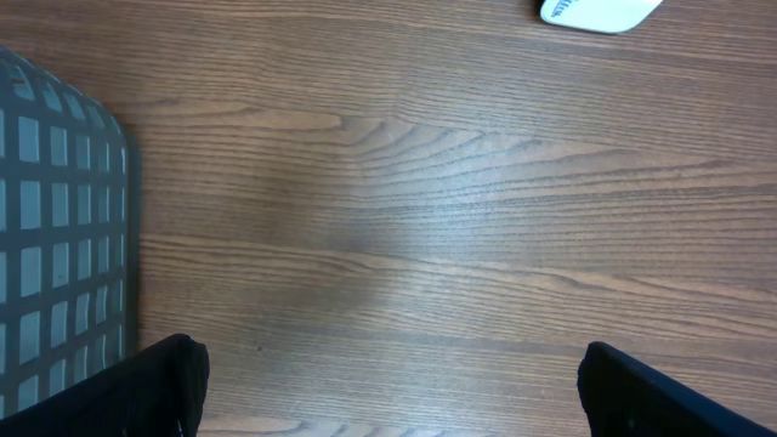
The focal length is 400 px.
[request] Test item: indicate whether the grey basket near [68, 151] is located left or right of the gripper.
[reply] Left
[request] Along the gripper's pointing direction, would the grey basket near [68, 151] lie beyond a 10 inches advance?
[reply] No
